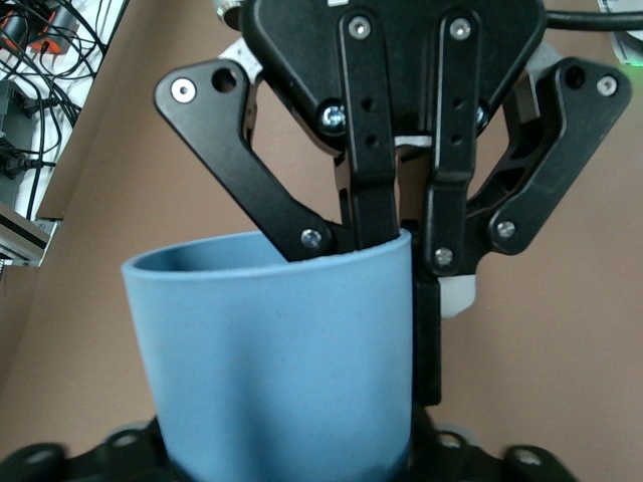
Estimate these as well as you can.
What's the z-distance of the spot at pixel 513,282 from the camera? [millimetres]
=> 510 mm
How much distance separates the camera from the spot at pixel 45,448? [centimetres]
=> 10.1 cm
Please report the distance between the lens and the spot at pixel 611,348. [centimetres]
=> 47.3 cm
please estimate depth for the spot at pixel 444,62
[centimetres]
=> 10.1 cm
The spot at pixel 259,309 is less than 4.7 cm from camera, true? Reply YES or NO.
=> NO
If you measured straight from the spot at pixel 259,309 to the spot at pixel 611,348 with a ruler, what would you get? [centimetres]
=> 54.8 cm
